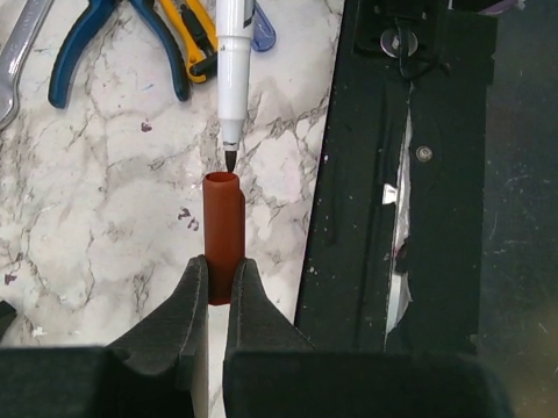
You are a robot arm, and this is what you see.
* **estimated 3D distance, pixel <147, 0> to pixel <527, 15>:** 319 mm.
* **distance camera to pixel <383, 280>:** 330 mm.
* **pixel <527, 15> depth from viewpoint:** 396 mm.
